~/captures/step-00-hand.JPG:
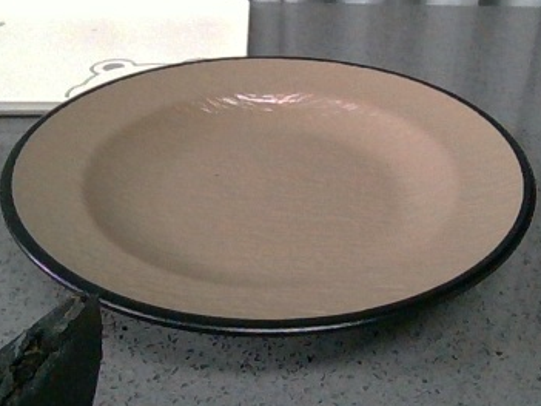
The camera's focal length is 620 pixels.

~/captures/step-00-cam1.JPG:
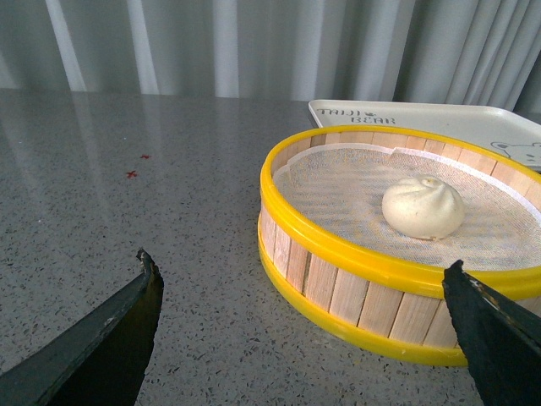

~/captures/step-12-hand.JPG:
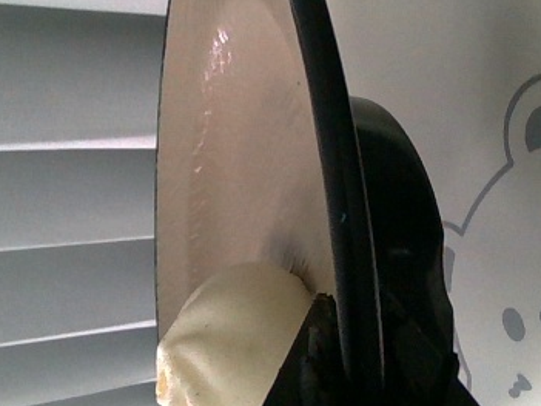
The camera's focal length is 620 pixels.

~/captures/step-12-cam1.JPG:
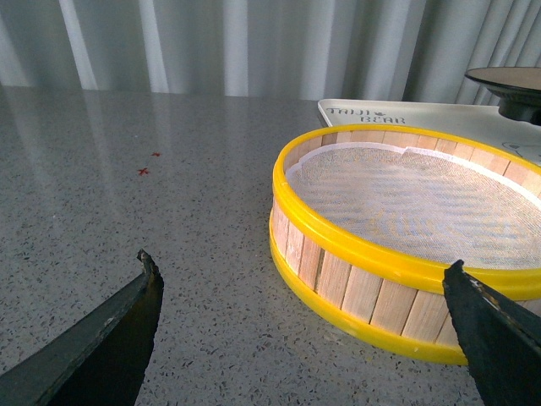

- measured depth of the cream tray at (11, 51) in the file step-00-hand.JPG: 20 inches
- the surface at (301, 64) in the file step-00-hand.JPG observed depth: 14 inches
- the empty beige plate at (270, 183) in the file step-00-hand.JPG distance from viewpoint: 12 inches
